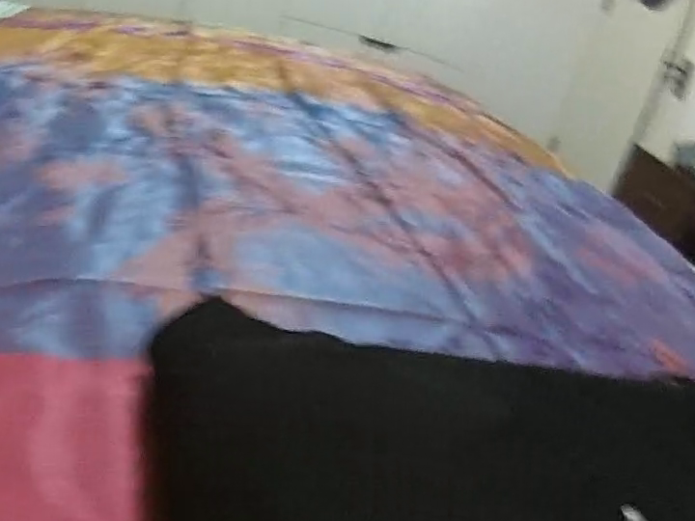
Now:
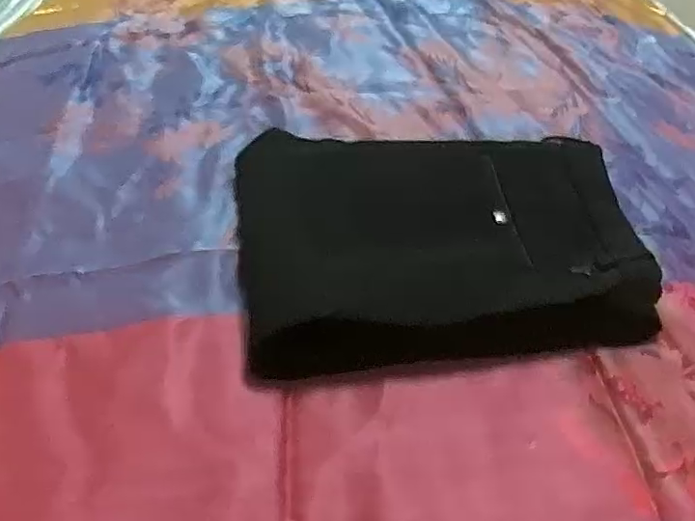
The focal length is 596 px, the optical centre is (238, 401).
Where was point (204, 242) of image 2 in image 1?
[90, 273]
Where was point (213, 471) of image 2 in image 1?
out of view
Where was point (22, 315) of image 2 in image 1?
out of view
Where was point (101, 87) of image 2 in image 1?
out of view
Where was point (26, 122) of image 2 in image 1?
out of view
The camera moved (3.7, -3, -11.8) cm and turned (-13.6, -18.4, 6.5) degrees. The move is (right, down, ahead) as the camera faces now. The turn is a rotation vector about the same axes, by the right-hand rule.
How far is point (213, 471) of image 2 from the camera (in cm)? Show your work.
Match in image 1: out of view, so can't triangulate
Estimated depth ≈ 32.9 cm
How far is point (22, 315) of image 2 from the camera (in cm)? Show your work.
Match in image 1: out of view, so can't triangulate
Estimated depth ≈ 43.0 cm
